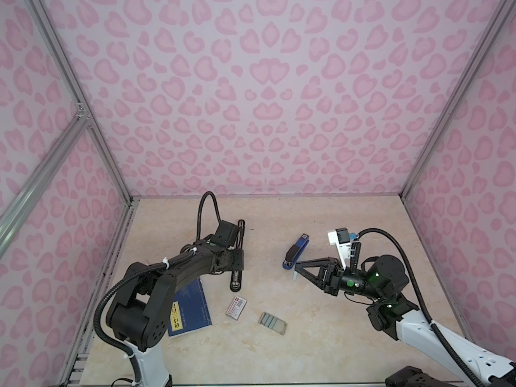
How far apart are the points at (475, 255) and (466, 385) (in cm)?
58.5
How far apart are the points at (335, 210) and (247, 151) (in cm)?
43.7
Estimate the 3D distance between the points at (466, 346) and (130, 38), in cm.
105.1
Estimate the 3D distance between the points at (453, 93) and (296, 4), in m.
0.57
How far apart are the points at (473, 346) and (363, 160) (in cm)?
80.1
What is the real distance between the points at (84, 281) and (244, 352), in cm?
58.1
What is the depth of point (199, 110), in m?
0.98
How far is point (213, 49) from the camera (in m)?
0.84
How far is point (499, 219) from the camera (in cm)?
82.0
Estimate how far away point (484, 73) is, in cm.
84.5
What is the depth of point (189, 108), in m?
0.97
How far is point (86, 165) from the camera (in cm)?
97.9
